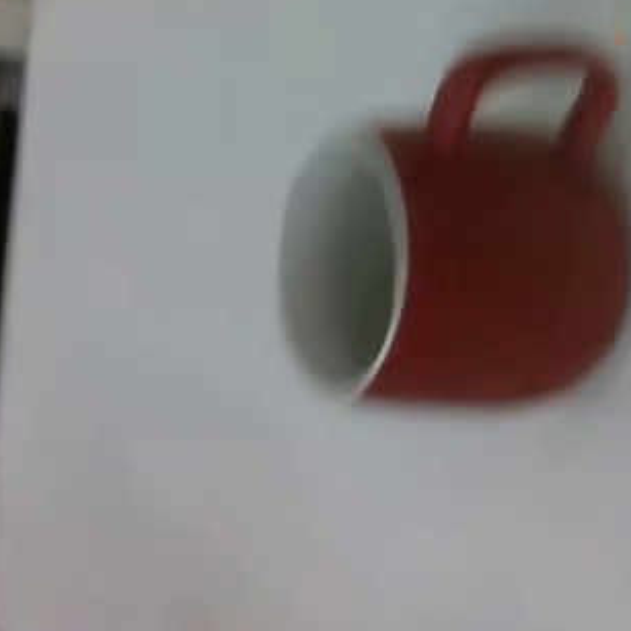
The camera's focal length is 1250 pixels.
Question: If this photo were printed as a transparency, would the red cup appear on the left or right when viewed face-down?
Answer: left

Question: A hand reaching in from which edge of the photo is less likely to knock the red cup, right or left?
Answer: left

